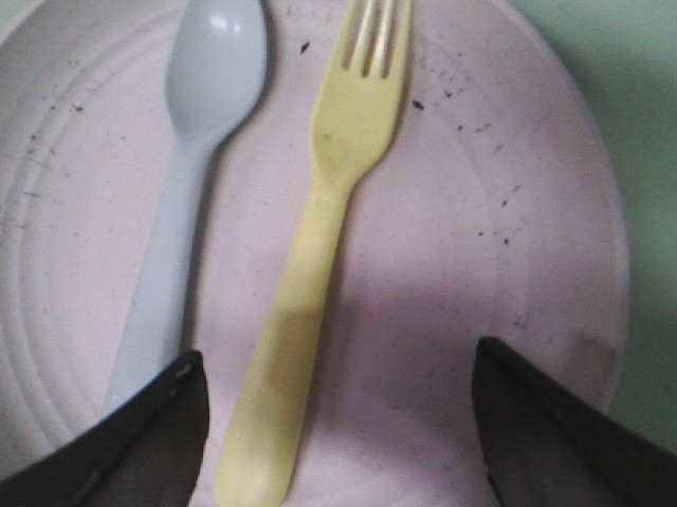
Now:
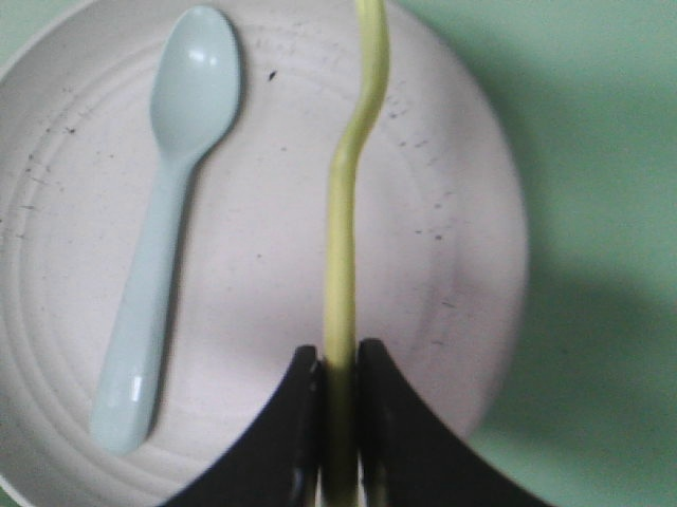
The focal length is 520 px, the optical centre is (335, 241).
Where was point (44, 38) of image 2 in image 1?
[46, 0]
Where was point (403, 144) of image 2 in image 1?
[461, 128]
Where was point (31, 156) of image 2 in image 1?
[33, 137]
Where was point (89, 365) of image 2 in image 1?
[94, 377]
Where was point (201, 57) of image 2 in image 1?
[223, 26]
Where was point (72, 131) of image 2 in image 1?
[79, 109]
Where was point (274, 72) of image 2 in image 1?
[307, 43]
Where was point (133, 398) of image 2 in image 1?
hidden
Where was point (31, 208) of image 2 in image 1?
[33, 195]
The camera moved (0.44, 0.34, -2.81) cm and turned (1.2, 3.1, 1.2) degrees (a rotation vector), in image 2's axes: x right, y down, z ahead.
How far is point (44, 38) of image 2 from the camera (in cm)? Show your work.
In image 1: (46, 0)
Lens distortion: small
Without the rotation = (46, 0) rotated by (-1.2, -3.1, -1.2) degrees = (6, 12)
Parallax in x = 6 - 44 = -38 px
Pixels from centre = 6 - 335 = -329 px
Depth = (focal length × move right - pixels from centre × move ahead) / parallax = (520 × 0.44 - (-329) × (-2.81)) / (-38) = (228.8 - 924.49) / (-38) = -695.69 / (-38) = 18.3 cm
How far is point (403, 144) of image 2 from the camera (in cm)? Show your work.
In image 1: (461, 128)
Lens distortion: small
Without the rotation = (461, 128) rotated by (-1.2, -3.1, -1.2) degrees = (429, 138)
Parallax in x = 429 - 403 = 26 px
Pixels from centre = 429 - 335 = 94 px
Depth = (focal length × move right - pixels from centre × move ahead) / parallax = (520 × 0.44 - 94 × (-2.81)) / 26 = (228.8 - (-264.14)) / 26 = 492.94 / 26 = 19.0 cm
